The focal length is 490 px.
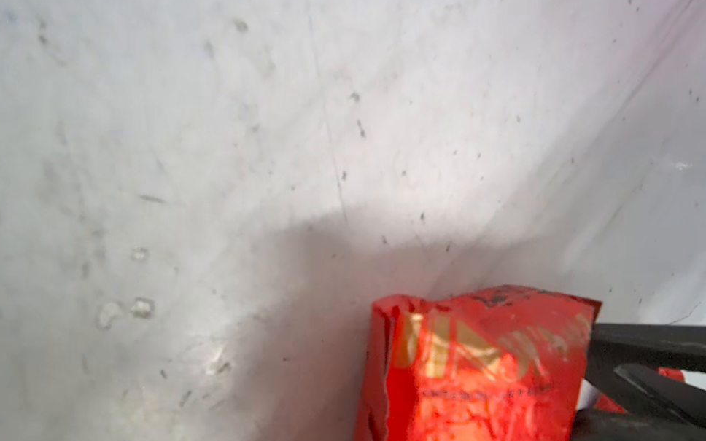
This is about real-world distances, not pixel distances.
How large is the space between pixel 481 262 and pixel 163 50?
0.088 meters

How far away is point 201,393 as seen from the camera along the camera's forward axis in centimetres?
8.0

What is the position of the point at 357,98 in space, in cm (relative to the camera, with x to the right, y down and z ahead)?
(0.1, -2.0, 9.2)

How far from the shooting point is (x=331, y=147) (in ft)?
0.293

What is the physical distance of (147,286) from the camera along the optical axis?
7.1 centimetres

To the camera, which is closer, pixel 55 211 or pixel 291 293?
pixel 55 211

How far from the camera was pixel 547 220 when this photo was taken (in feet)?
0.473

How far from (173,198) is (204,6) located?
0.082 ft

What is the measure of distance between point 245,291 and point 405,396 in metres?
0.032

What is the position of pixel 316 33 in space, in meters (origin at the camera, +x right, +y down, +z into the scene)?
(-0.006, -0.028, 0.084)

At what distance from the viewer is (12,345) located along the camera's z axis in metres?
0.060

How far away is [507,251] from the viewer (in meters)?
0.133

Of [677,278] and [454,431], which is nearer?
[454,431]

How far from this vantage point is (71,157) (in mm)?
62

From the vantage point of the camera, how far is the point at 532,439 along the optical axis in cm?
10.2

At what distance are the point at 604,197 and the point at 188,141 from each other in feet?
0.461

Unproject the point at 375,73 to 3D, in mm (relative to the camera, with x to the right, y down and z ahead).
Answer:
(4, -24, 93)

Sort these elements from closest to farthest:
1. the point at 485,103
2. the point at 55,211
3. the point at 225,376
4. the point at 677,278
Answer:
the point at 55,211 < the point at 225,376 < the point at 485,103 < the point at 677,278

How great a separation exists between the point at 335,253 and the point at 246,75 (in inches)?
1.34

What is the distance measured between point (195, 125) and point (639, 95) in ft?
0.495

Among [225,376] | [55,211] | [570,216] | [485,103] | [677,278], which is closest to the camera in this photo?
[55,211]

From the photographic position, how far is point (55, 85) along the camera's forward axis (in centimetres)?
6.0

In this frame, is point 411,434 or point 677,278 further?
point 677,278
